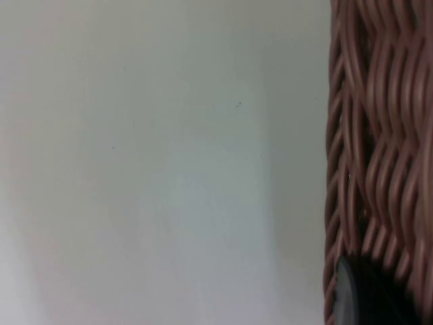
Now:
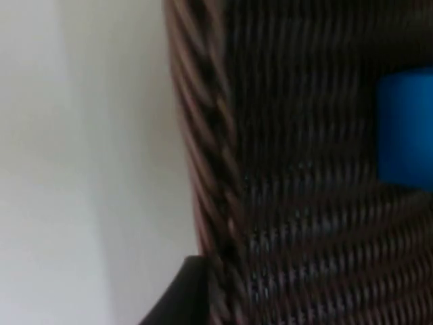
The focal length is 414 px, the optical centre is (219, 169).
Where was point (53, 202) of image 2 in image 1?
out of view
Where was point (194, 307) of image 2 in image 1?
on the gripper
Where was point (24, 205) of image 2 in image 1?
out of view
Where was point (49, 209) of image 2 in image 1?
out of view
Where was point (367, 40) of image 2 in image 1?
out of view
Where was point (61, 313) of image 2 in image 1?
out of view
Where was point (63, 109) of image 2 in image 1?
out of view
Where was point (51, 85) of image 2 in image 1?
out of view
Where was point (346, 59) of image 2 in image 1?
out of view
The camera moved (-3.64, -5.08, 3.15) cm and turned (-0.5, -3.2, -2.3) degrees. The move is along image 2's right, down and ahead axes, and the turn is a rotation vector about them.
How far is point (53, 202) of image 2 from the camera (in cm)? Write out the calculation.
Match in image 1: out of view, so can't triangulate
Depth by eye ≈ 16.6 cm
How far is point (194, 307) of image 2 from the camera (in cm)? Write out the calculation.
Match in image 1: it moves with the camera, so can't triangulate
Depth by eye ≈ 12.4 cm
